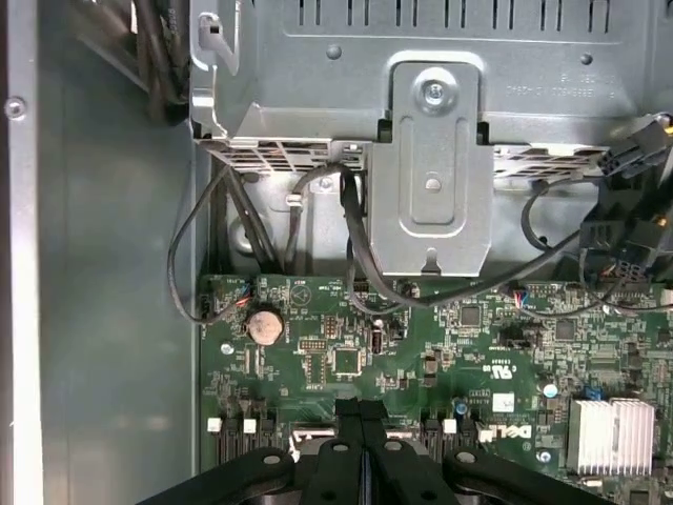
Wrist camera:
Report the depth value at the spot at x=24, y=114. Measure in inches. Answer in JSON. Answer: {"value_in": 4.0}
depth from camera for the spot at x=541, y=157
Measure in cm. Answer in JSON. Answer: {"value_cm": 19.2}
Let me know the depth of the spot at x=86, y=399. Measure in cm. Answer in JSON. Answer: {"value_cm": 14.0}
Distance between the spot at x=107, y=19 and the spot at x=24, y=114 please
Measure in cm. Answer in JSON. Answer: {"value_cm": 6.9}
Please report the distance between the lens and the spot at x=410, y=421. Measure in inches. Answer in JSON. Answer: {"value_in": 10.1}
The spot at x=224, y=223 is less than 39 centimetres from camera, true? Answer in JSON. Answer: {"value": true}
